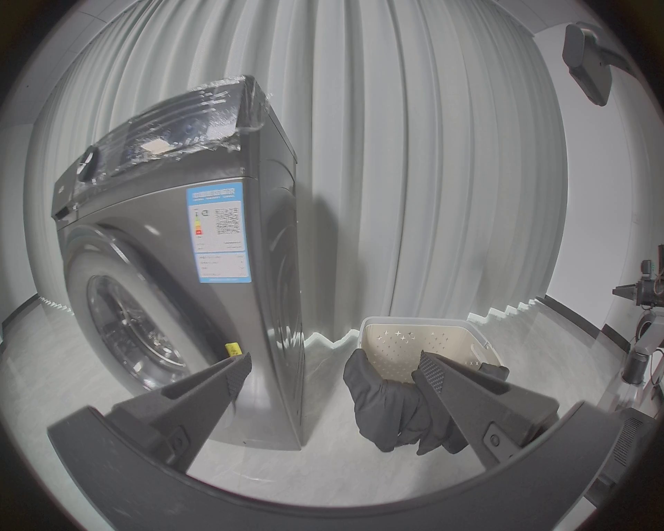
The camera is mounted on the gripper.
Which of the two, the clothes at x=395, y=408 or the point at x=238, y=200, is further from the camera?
The clothes at x=395, y=408.
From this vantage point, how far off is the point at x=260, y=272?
20.7 cm.
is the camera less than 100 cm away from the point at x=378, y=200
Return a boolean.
True
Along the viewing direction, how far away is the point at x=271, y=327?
24.4 cm.
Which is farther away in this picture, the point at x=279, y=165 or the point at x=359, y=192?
The point at x=359, y=192.
